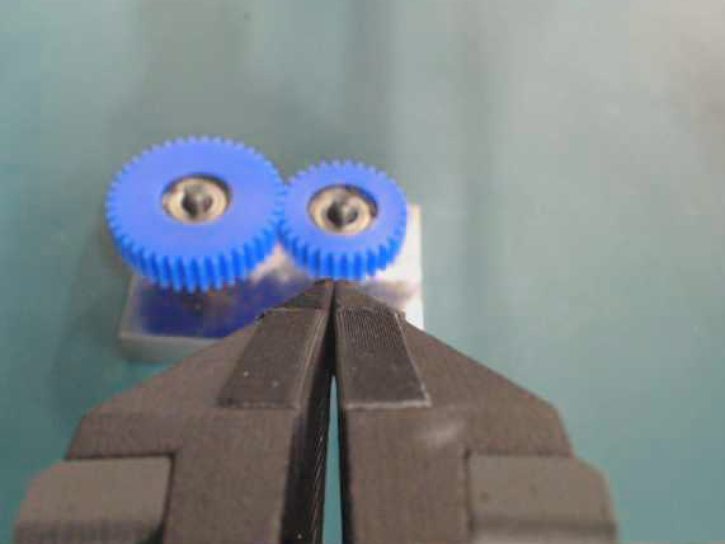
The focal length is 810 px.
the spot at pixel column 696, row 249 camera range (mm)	480
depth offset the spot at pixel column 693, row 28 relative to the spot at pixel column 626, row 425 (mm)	206
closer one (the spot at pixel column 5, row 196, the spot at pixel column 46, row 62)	spot at pixel column 5, row 196
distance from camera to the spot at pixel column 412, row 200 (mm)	487
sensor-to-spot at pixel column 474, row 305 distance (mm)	444
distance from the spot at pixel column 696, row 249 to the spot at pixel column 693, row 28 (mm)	224
